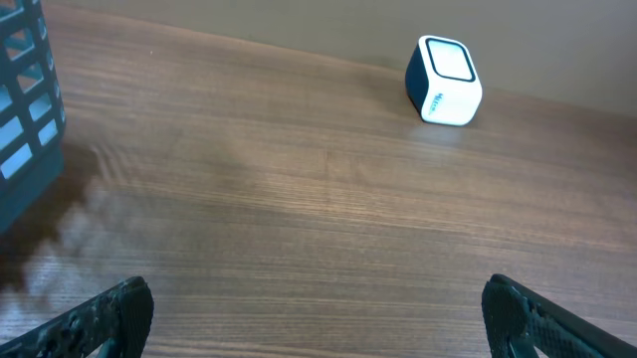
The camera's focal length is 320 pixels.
Your fingertips get to the grey plastic basket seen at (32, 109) if you move the hand 19.3 cm to the left, 2.0 cm up and 14.3 cm forward.
